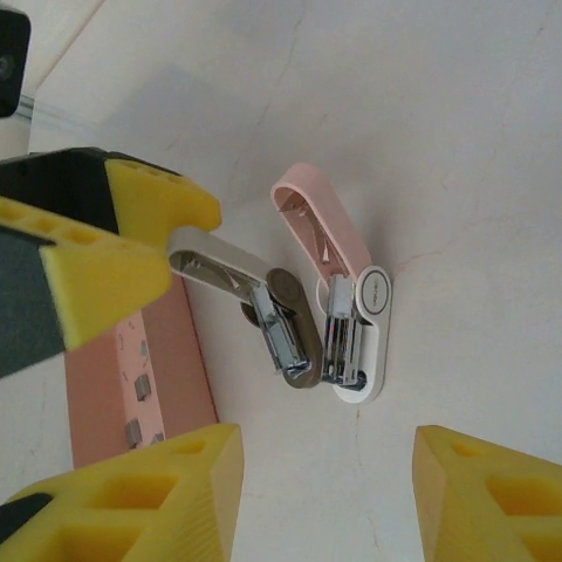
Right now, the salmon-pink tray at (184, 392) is 22.0 cm from the gripper tips.
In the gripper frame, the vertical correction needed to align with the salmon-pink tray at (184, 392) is 12.2 cm down.
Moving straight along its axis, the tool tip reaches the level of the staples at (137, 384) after 22.2 cm.
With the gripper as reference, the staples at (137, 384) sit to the left.
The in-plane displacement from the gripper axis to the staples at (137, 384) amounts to 15.2 cm left and 16.8 cm down.
